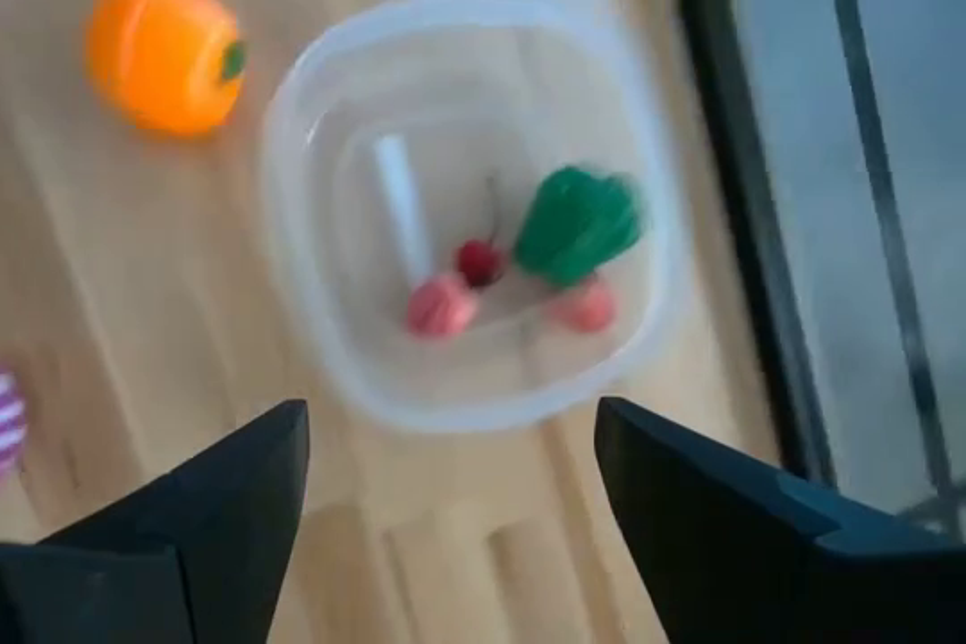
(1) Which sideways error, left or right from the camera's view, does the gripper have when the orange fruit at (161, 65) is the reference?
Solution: right
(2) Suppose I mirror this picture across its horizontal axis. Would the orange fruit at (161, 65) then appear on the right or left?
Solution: left
